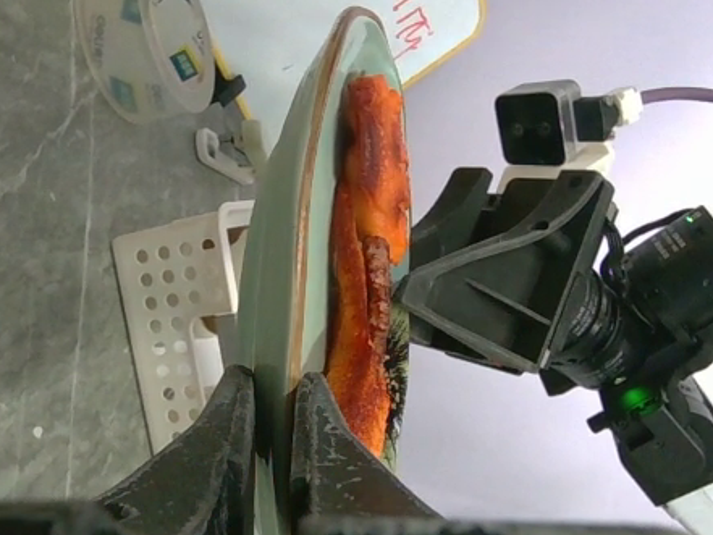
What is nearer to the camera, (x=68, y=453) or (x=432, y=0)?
(x=68, y=453)

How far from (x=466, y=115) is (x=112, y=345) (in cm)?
53.8

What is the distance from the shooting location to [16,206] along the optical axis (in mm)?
355

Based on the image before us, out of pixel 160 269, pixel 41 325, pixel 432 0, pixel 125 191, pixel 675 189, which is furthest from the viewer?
pixel 675 189

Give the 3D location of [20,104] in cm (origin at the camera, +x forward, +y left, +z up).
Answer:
(37.0, 18.2, 8.8)

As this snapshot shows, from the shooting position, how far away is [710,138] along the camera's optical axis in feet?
2.566

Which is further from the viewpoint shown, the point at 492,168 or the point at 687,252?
the point at 492,168

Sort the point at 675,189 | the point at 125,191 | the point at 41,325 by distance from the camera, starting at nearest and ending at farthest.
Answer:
the point at 41,325 → the point at 125,191 → the point at 675,189

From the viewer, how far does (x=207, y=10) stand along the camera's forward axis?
565 mm

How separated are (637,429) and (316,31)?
434 millimetres

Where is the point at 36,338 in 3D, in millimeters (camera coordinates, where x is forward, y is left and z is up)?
(354, 168, -37)

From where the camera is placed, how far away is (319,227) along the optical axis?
152 mm

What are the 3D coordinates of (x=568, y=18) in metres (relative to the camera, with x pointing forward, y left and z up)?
(0.800, -0.233, 0.275)

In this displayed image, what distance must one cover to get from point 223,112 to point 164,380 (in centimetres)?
30.1

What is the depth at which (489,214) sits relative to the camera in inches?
14.70

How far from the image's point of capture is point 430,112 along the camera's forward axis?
32.72 inches

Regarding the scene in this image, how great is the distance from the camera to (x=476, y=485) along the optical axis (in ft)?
2.776

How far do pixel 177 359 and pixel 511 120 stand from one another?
0.243 meters

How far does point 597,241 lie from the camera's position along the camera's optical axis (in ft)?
1.101

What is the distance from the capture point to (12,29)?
371mm

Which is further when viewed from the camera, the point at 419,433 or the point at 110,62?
the point at 419,433

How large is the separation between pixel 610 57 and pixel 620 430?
52.2 centimetres

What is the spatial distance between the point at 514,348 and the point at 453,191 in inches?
3.97
